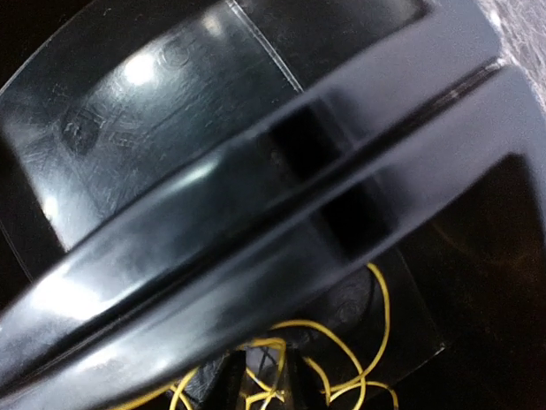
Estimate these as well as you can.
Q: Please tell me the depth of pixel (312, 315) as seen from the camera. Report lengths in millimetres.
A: It's roughly 112 mm from the lens.
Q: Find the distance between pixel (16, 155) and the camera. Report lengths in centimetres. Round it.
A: It's roughly 10 cm from the lens.
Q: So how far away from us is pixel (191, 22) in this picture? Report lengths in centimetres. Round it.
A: About 10 cm from the camera.
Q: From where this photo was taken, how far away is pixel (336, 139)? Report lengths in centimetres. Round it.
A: 3 cm or so.
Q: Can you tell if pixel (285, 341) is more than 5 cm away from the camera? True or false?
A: true
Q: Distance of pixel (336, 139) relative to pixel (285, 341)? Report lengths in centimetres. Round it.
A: Somewhere around 10 cm.
